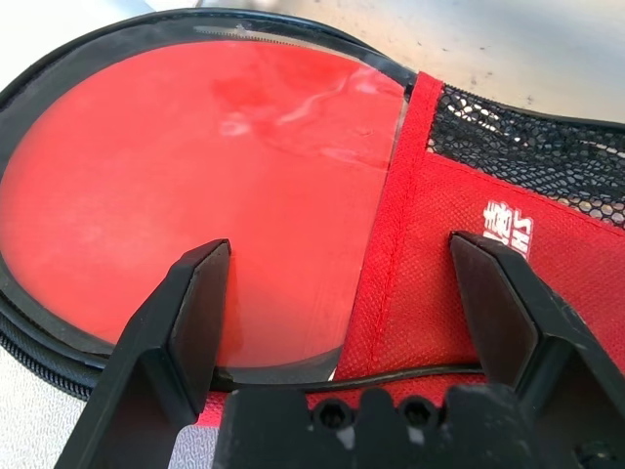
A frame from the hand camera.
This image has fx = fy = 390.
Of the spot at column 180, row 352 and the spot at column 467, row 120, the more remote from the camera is the spot at column 467, row 120.
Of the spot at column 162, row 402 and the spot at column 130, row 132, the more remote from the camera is the spot at column 130, row 132.
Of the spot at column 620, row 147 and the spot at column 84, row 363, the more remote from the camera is the spot at column 620, row 147.
